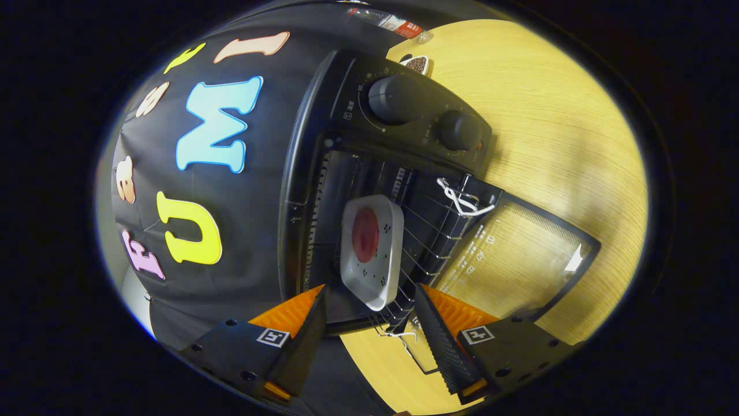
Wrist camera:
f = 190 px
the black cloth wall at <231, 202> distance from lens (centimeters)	44
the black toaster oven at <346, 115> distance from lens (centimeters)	9
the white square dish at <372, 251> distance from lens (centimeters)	22
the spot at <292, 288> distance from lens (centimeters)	13
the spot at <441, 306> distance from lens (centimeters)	10
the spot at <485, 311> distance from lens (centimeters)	15
